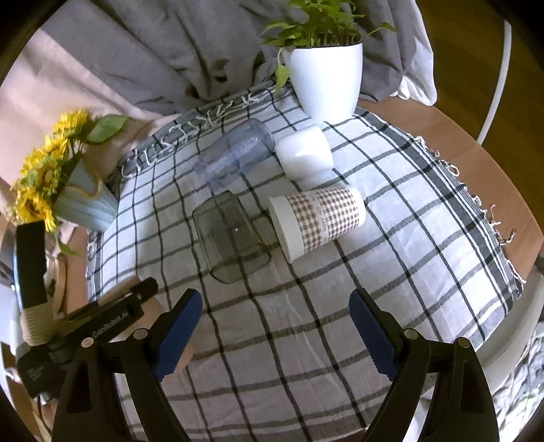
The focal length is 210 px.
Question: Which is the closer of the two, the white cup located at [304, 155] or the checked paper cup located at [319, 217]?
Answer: The checked paper cup is nearer the lens.

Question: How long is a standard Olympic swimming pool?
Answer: 50 metres

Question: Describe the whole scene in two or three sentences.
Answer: Several cups lie on a striped cloth with a fringed edge, with black gripper parts reaching in from the bottom and left. A leafy plant in a white pot stands at the back, and yellow flowers in a grey container are on the left. Grey fabric hangs or lies behind them.

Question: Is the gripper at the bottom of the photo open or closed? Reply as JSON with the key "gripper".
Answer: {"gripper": "open"}

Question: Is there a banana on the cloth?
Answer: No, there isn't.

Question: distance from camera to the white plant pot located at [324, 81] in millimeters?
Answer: About 255 mm from the camera.

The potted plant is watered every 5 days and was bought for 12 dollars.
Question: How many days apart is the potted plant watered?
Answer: 5 days

